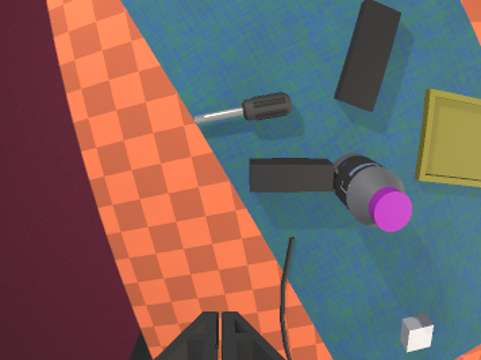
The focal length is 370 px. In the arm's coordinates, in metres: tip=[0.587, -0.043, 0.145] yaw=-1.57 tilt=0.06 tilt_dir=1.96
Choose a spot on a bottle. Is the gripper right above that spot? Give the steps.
Bottle: at (370, 192)
Going straight down, the gripper lands at: (235, 163)
Gap right in the image: about 0.101 m
Gap up in the image: about 0.000 m
Image right, in the arm's axes = (cos(yaw), sin(yaw)) = (cos(-1.57), sin(-1.57)) = (0.001, -1.000)
Image up, in the arm's axes = (-sin(yaw), cos(yaw)) = (1.000, 0.001)
Move = gap right * image right + gap up * image up = 0.101 * (0.001, -1.000) + 0.000 * (1.000, 0.001) = (0.000, -0.101) m
Goal = tip + move = (0.587, -0.043) + (0.000, -0.101) = (0.587, -0.144) m
Distance to move = sqrt(0.000^2 + (-0.101)^2) = 0.101 m
Lined up (within 0.02 m)? 0.101 >= 0.02, so no
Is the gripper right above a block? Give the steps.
Block: at (291, 174)
Going straight down, the gripper lands at: (235, 163)
Gap right in the image: about 0.049 m
Gap up in the image: about -0.002 m
Image right, in the arm's axes = (cos(yaw), sin(yaw)) = (cos(-1.57), sin(-1.57)) = (0.001, -1.000)
Image up, in the arm's axes = (-sin(yaw), cos(yaw)) = (1.000, 0.001)
Move = gap right * image right + gap up * image up = 0.049 * (0.001, -1.000) + (-0.002) * (1.000, 0.001) = (-0.002, -0.049) m
Goal = tip + move = (0.587, -0.043) + (-0.002, -0.049) = (0.585, -0.092) m
Distance to move = sqrt((-0.002)^2 + (-0.049)^2) = 0.049 m
Lined up (within 0.02 m)? 0.049 >= 0.02, so no
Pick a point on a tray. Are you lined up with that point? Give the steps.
Tray: at (462, 140)
Going straight down, the gripper lands at: (235, 163)
Gap right in the image: about 0.234 m
Gap up in the image: about 0.036 m
Image right, in the arm's axes = (cos(yaw), sin(yaw)) = (cos(-1.57), sin(-1.57)) = (0.001, -1.000)
Image up, in the arm's axes = (-sin(yaw), cos(yaw)) = (1.000, 0.001)
Move = gap right * image right + gap up * image up = 0.234 * (0.001, -1.000) + 0.036 * (1.000, 0.001) = (0.036, -0.234) m
Goal = tip + move = (0.587, -0.043) + (0.036, -0.234) = (0.623, -0.277) m
Distance to move = sqrt(0.036^2 + (-0.234)^2) = 0.237 m
Lined up (within 0.02 m)? 0.237 >= 0.02, so no
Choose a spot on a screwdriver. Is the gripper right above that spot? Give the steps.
Screwdriver: at (253, 108)
Going straight down, the gripper lands at: (235, 163)
Gap right in the image: about 0.015 m
Gap up in the image: about 0.053 m
Image right, in the arm's axes = (cos(yaw), sin(yaw)) = (cos(-1.57), sin(-1.57)) = (0.001, -1.000)
Image up, in the arm's axes = (-sin(yaw), cos(yaw)) = (1.000, 0.001)
Move = gap right * image right + gap up * image up = 0.015 * (0.001, -1.000) + 0.053 * (1.000, 0.001) = (0.053, -0.015) m
Goal = tip + move = (0.587, -0.043) + (0.053, -0.015) = (0.640, -0.058) m
Distance to move = sqrt(0.053^2 + (-0.015)^2) = 0.055 m
Lined up (within 0.02 m)? 0.055 >= 0.02, so no
